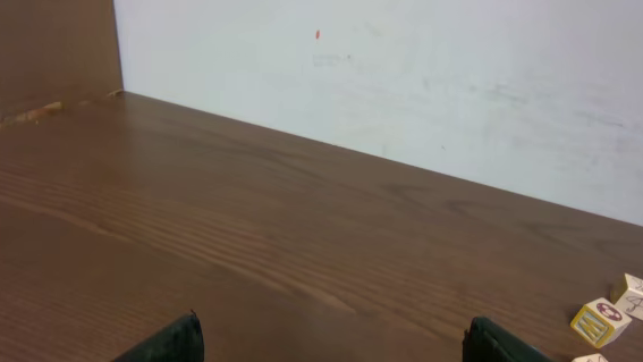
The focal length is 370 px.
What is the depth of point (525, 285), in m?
0.40
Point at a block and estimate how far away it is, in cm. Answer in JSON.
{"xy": [600, 322], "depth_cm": 32.8}
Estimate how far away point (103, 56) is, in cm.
61.8
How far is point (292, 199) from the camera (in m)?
0.46
